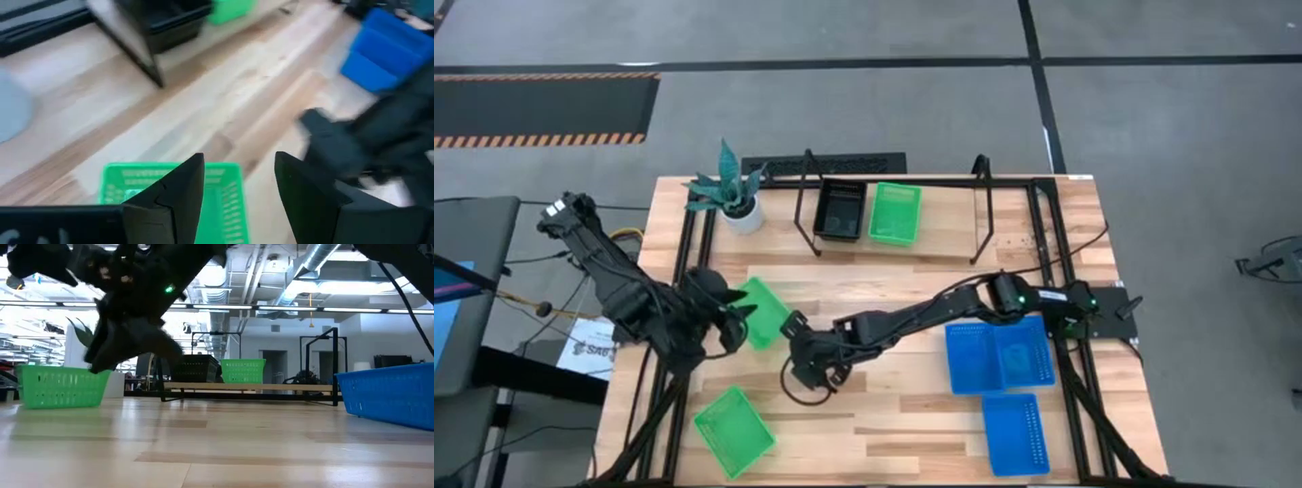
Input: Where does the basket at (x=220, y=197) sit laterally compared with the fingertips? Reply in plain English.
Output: The off-center distance of the basket at (x=220, y=197) from the gripper centerline is 0.9 cm left.
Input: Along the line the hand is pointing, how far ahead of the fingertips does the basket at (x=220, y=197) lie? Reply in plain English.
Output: For the fingertips to be even with the basket at (x=220, y=197), the arm must advance 14.9 cm.
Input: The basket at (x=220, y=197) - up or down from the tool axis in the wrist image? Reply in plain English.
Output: In this camera frame, the fingers aim at the basket at (x=220, y=197) once they move down.
